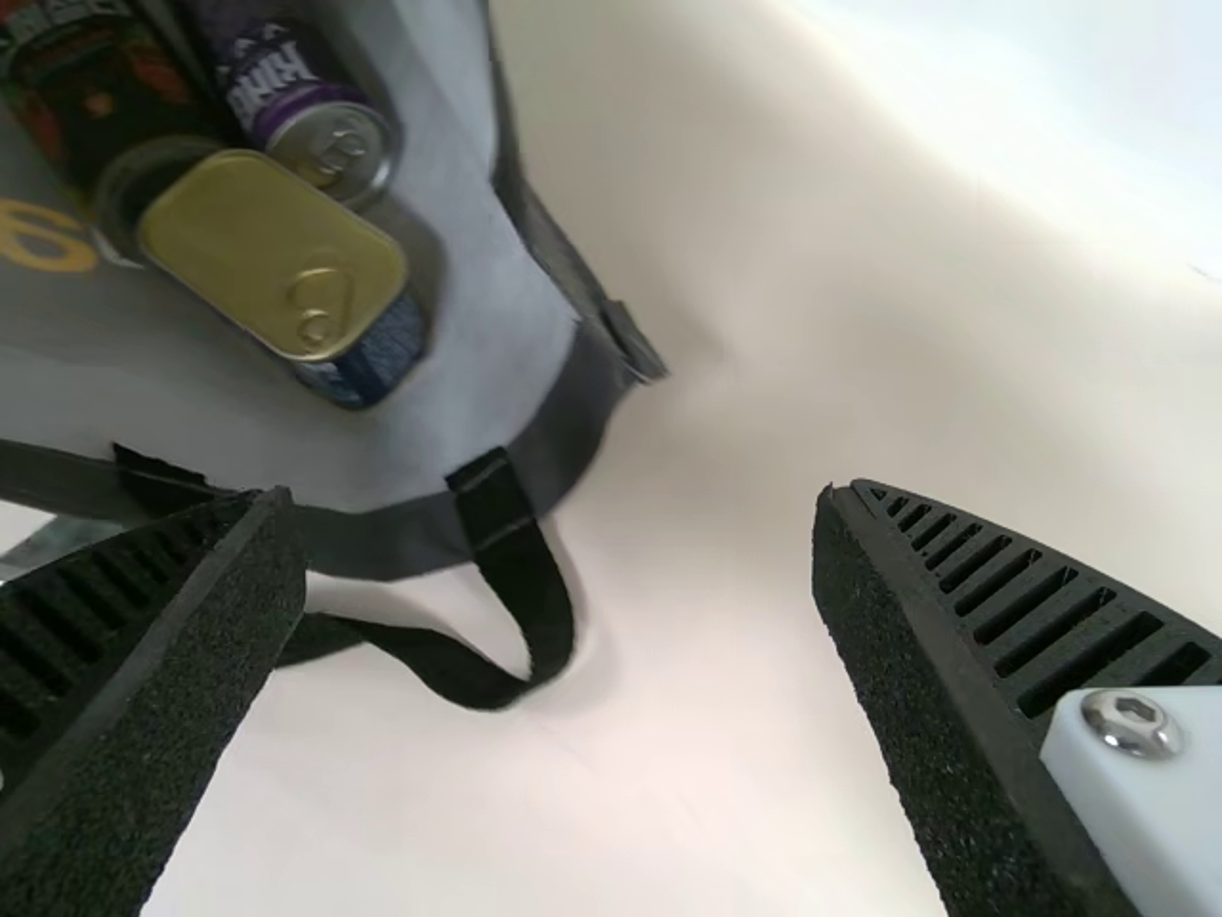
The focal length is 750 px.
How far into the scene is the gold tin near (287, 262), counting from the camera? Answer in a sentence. Looking through the camera, the gold tin near (287, 262) is about 0.26 m away.
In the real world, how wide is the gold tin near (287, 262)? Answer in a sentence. The width of the gold tin near (287, 262) is 0.06 m.
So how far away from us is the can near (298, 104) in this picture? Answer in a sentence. Measured from the camera, the can near (298, 104) is 0.28 m away.
